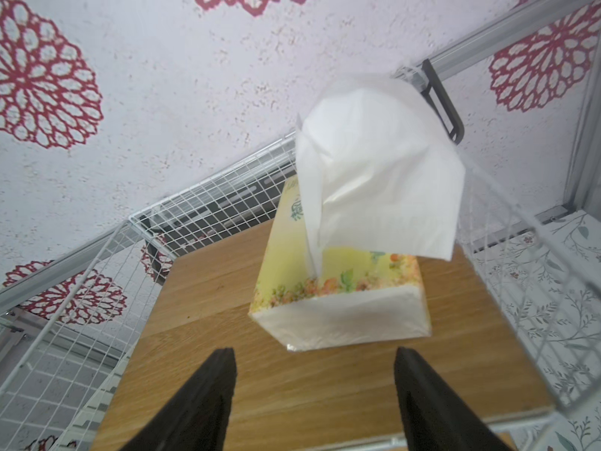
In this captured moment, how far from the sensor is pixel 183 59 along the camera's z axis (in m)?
0.335

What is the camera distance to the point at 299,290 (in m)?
0.132

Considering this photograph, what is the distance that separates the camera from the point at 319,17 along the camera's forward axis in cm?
32.0

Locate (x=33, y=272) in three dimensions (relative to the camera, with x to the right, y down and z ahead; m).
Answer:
(-0.522, 0.086, 0.526)

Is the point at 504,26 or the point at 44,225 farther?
the point at 44,225

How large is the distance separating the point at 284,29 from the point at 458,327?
362 millimetres

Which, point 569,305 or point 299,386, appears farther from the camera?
point 569,305

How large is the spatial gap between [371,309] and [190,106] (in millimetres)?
371

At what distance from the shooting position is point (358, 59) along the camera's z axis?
1.159 ft

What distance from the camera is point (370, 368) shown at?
0.142m

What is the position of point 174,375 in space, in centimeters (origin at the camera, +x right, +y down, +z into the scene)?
(-9.9, 11.1, 20.7)

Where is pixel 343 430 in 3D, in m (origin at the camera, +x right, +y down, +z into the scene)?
(0.022, 0.098, 0.130)

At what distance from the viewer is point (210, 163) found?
42.8 centimetres

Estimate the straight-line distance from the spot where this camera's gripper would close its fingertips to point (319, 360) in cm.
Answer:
7.0

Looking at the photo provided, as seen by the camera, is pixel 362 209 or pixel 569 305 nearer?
pixel 362 209

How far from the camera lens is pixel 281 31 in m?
0.325

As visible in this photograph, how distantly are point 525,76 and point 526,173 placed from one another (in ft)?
0.666

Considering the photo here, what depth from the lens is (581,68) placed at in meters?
0.392

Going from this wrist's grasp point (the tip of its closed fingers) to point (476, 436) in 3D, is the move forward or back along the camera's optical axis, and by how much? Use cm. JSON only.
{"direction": "back", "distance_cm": 4.0}

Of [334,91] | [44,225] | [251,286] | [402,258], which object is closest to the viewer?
[402,258]

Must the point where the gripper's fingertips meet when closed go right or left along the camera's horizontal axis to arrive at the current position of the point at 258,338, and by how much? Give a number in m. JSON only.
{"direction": "left", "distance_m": 0.037}

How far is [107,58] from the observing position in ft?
1.072

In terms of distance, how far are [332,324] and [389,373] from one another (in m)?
0.040

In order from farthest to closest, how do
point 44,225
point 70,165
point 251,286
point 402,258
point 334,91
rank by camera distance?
point 44,225 → point 70,165 → point 251,286 → point 334,91 → point 402,258

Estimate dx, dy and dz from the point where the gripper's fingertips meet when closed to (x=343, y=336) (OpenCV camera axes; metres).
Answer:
(0.020, 0.012, 0.053)

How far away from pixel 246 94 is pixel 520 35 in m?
0.400

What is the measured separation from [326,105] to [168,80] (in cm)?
30.9
